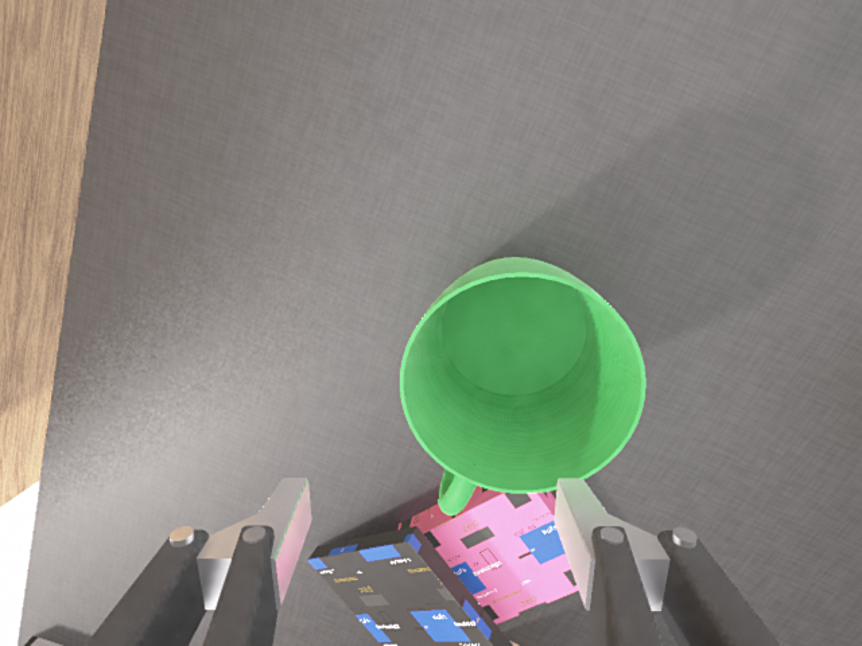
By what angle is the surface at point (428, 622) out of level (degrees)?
20
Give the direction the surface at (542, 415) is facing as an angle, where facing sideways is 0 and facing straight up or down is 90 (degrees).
8
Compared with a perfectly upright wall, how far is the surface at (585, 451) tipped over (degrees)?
3
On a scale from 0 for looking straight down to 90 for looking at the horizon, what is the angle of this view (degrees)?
19
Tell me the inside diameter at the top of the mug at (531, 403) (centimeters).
8
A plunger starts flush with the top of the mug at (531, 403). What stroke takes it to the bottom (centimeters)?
7
